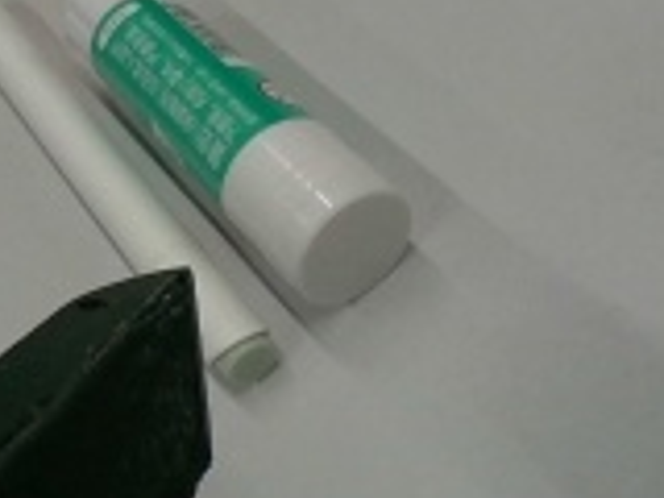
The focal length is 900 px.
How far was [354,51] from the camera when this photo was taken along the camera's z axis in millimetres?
211

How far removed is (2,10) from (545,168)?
0.145 m

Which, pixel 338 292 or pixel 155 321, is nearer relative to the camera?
pixel 155 321

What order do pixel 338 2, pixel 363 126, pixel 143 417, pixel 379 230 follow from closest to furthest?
pixel 143 417, pixel 379 230, pixel 363 126, pixel 338 2

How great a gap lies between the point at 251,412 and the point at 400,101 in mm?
74

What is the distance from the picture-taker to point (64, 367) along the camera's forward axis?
0.079m

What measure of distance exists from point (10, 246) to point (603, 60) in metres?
0.134

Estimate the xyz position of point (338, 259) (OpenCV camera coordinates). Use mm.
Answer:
(2, 2, 166)

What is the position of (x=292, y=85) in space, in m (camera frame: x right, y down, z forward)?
(-0.008, -0.037, 0.212)

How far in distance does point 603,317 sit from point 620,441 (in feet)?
0.077

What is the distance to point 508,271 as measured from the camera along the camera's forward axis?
16.9cm

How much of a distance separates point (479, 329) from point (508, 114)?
0.051 metres

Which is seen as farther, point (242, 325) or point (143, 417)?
point (242, 325)

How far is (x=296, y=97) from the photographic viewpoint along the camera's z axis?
8.24 inches

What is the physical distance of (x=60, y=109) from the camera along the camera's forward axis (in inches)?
8.60

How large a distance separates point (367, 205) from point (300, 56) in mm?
67

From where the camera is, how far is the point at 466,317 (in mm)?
166

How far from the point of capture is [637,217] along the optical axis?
166mm

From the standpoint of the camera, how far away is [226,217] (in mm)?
179

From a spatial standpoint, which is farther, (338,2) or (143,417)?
(338,2)

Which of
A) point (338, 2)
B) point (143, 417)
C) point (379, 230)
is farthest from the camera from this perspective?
point (338, 2)

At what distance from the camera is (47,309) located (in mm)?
197

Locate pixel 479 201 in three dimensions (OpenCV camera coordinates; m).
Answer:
(0.030, -0.010, 0.179)
